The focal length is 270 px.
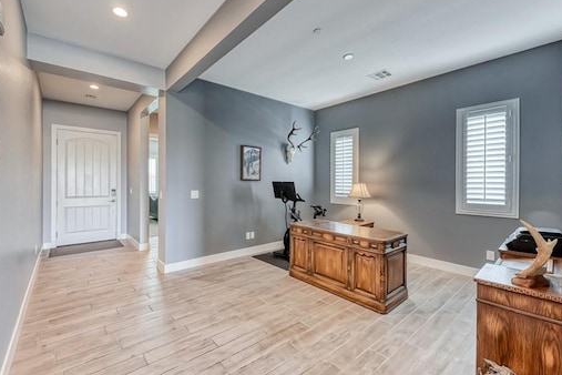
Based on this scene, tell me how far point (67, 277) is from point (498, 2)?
5.44 m

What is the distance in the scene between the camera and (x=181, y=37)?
2.76 metres

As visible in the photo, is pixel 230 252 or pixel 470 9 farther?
pixel 230 252

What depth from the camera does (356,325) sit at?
97.1 inches

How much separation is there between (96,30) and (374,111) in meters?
4.15

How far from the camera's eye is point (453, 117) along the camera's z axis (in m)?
3.97

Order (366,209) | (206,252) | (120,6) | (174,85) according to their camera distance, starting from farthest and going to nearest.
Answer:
1. (366,209)
2. (206,252)
3. (174,85)
4. (120,6)

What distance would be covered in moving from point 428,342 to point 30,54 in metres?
4.57

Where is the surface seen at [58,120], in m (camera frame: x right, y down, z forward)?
(-4.14, -1.24, 4.63)

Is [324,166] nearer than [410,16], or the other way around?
[410,16]

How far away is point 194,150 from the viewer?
3.93 m

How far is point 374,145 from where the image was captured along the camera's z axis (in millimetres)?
4837

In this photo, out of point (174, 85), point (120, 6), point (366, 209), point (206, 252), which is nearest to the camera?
point (120, 6)

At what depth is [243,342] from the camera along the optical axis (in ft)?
6.98

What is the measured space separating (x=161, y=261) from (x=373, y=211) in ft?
11.7

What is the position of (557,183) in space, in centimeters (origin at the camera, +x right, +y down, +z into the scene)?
(303, -4, 327)

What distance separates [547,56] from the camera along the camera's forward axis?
10.8ft

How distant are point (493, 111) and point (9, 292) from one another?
5.27 meters

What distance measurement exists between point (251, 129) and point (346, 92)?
1.77 meters

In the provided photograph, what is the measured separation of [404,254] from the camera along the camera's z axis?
9.79 ft

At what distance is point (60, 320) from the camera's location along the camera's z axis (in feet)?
7.52

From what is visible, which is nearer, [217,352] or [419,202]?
[217,352]

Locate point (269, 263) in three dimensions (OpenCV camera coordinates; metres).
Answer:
(-0.20, 1.19, 4.19)
